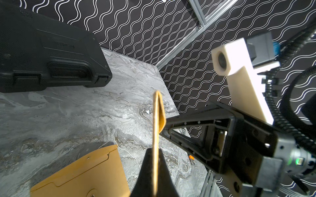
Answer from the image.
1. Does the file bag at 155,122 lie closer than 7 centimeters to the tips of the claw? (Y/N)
Y
